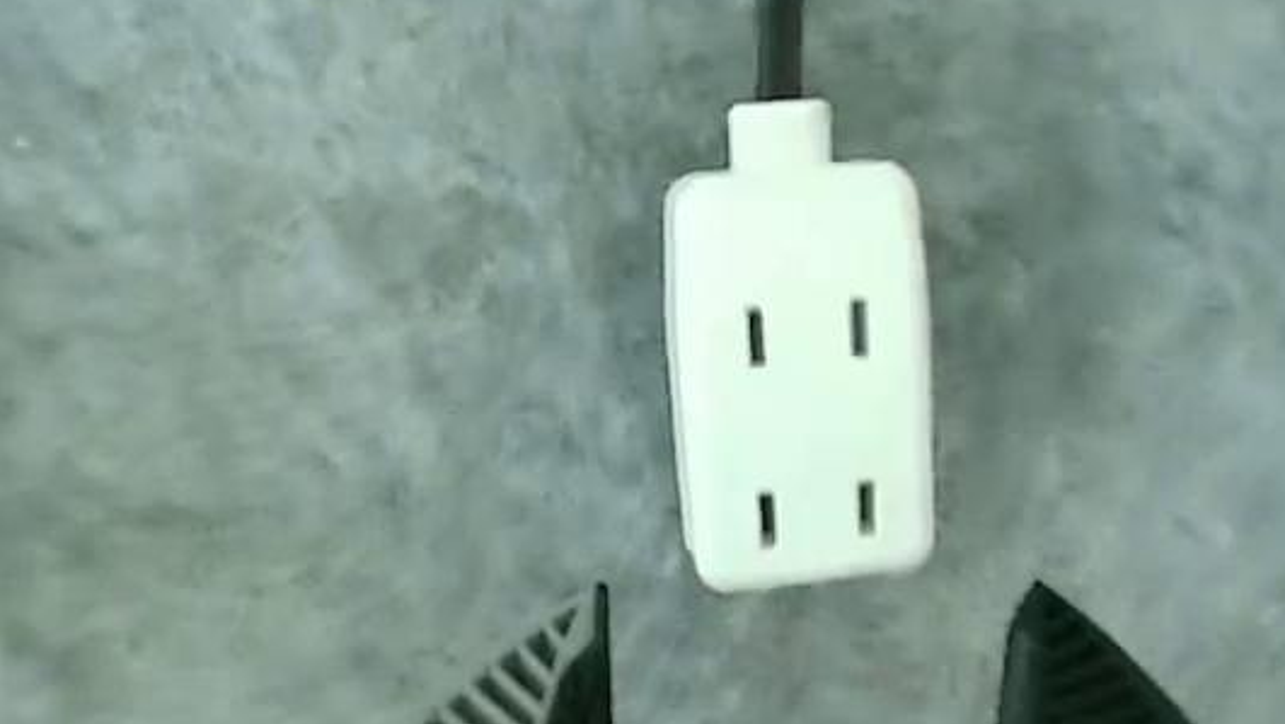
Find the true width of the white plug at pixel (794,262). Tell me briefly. Edge to edge, the white plug at pixel (794,262) spans 0.032 m.
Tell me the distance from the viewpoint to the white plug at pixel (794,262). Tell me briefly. Along the camera's viewing axis, the white plug at pixel (794,262) is 0.128 m out.
